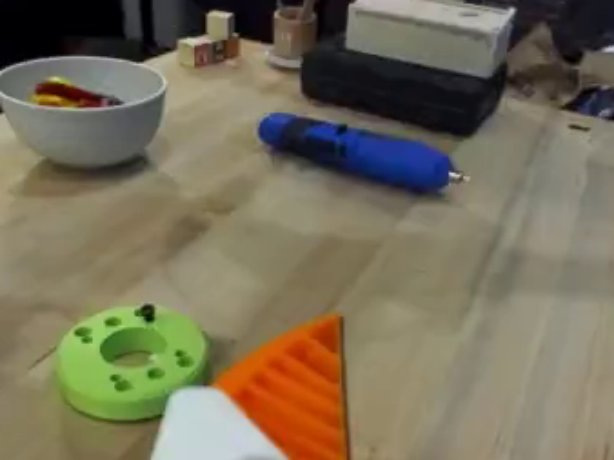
How much length does the blue screwdriver have?
21.7 centimeters
What's the blue screwdriver's width?
4.6 centimeters
Which is closer to the camera if you compare the black case and the blue screwdriver?
The blue screwdriver
